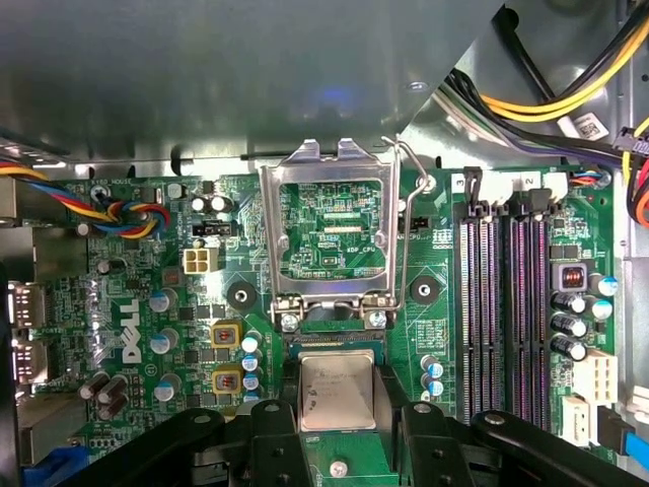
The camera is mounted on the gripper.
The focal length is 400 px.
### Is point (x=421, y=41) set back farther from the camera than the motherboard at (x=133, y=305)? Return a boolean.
false

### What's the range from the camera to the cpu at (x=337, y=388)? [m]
0.16

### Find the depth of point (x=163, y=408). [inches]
7

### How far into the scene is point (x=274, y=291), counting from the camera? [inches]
6

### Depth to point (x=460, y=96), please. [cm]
15

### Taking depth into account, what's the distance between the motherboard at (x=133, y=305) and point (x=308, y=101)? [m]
0.11

